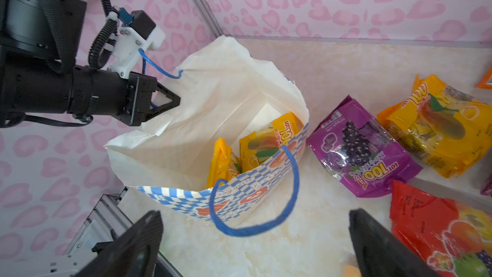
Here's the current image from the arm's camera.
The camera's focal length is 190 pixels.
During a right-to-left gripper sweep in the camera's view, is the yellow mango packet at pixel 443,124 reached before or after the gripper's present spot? before
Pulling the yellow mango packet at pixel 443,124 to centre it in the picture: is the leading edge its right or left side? left
